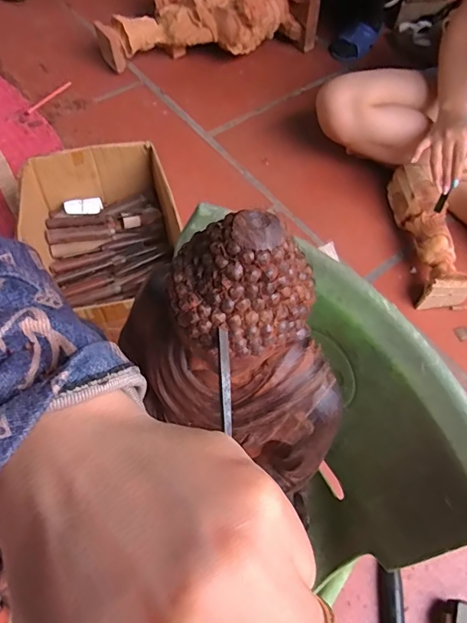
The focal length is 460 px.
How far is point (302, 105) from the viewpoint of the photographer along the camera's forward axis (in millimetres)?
1104

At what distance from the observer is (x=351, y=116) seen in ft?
2.877

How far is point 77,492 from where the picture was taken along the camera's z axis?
0.116 metres

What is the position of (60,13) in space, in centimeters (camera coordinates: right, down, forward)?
(-44.6, -77.1, 120.8)

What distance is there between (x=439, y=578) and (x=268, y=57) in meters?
1.187

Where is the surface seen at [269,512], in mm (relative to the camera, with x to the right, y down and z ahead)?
(8, 47, 107)

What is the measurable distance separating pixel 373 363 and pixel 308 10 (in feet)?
3.685

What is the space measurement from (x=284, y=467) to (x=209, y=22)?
3.704 feet

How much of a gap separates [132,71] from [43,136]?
0.280 meters

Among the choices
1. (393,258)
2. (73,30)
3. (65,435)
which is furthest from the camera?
(73,30)

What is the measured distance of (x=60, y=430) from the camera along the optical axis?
13.2 cm

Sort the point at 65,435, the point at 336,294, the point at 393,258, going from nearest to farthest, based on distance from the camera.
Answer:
1. the point at 65,435
2. the point at 336,294
3. the point at 393,258

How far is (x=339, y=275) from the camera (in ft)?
0.992

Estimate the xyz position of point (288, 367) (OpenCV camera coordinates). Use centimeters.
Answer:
(2.6, 2.6, 21.3)

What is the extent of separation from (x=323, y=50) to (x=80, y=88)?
2.105 feet

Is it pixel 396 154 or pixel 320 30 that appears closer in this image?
pixel 396 154

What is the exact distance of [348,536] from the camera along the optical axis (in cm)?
39.5

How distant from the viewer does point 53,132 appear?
1.026m

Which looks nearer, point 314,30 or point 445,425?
point 445,425

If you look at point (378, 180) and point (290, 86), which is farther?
point (290, 86)

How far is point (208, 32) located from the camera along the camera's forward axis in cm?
109.5

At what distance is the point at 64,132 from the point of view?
3.425ft

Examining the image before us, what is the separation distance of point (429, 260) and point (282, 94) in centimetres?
58.9
